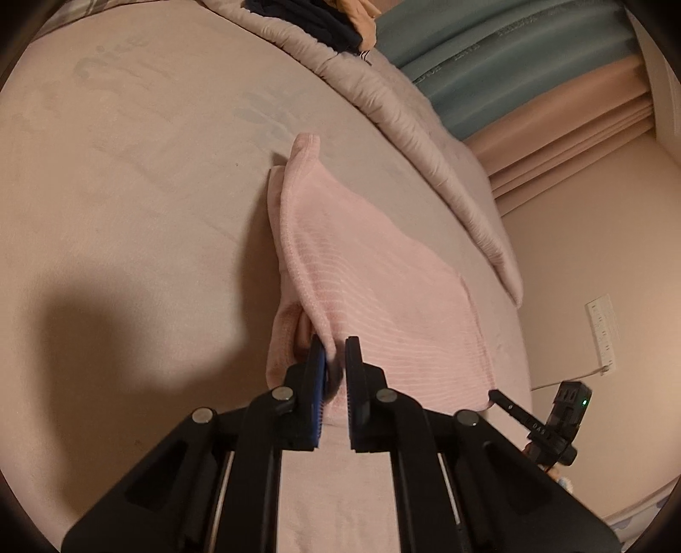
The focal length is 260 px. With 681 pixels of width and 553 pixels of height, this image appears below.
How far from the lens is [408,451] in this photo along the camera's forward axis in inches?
2.16

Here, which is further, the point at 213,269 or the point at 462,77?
the point at 462,77

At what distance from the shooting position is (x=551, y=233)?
1.07 metres

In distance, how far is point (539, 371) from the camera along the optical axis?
910 millimetres

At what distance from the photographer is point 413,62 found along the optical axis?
825 mm

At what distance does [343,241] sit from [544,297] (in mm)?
1310

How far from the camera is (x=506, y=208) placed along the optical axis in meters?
1.28

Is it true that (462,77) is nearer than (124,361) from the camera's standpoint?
No

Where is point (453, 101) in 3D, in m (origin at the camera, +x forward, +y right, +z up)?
(0.951, 0.552, 0.858)

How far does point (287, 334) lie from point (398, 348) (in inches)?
4.71

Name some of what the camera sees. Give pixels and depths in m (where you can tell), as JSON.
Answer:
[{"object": "pink ribbed garment", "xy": [375, 289], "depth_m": 0.235}, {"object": "wall socket", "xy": [602, 332]}, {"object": "beige bed sheet", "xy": [127, 212], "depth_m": 0.111}, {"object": "teal curtain", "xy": [510, 64]}]

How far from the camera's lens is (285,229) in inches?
6.23

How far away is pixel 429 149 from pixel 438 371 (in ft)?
1.54

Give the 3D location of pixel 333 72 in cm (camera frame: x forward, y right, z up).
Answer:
(37.3, -0.9, 38.7)

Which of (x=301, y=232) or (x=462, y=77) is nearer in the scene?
(x=301, y=232)

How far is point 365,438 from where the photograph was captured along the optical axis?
0.07m

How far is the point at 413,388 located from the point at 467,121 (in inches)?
52.41

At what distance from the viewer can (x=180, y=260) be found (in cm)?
12.9
